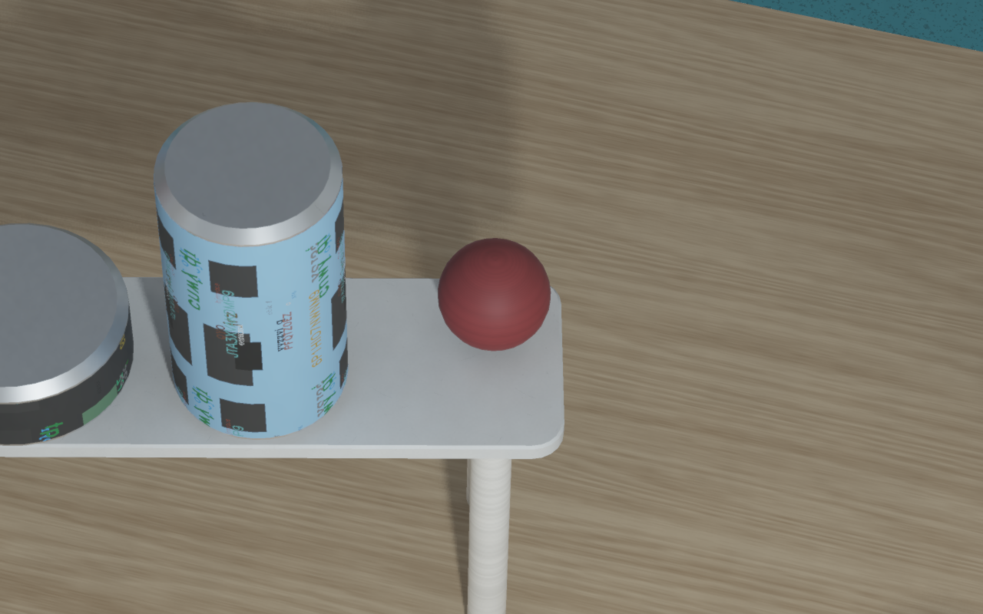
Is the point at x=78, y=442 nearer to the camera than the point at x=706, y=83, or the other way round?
The point at x=78, y=442
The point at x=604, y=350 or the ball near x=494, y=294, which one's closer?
The ball near x=494, y=294
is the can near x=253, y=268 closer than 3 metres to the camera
Yes
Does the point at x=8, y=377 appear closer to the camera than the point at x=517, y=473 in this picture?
Yes
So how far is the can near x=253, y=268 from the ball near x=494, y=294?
Around 0.12 metres
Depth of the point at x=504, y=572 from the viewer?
Around 1.29 metres
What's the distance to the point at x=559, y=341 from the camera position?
Around 1.24 metres
